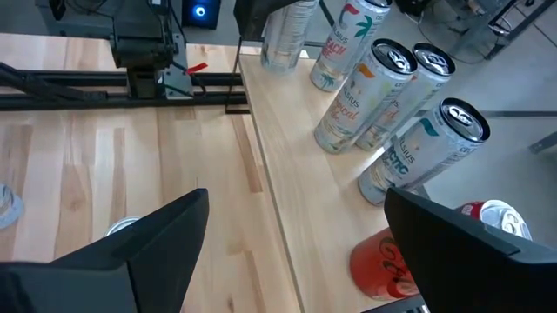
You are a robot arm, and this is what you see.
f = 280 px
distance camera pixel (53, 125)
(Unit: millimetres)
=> 462mm
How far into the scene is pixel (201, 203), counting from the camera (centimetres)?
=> 10cm
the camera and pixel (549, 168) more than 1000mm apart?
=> yes
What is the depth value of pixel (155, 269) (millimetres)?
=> 69mm
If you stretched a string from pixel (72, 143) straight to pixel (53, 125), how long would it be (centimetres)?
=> 5cm
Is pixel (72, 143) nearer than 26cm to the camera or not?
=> no
